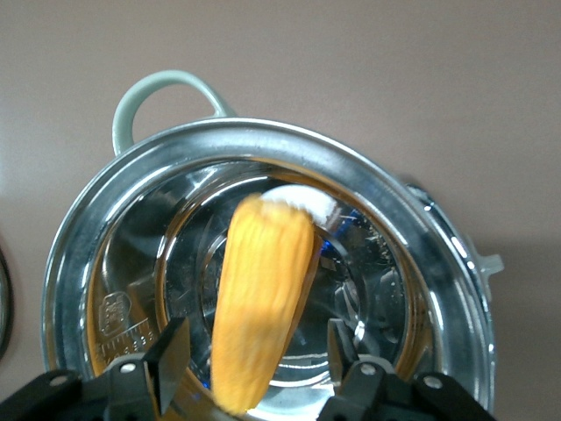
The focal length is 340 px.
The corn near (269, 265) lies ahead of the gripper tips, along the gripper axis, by 0.03 m.
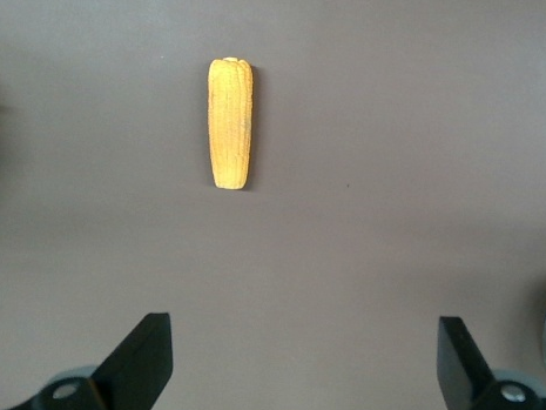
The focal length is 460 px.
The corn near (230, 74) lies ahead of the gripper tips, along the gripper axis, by 0.37 m.
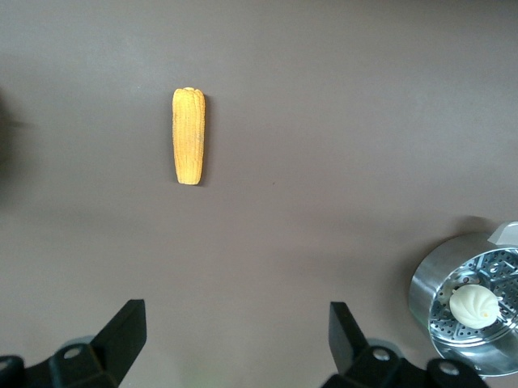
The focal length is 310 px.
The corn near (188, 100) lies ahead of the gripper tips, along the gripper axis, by 0.34 m.
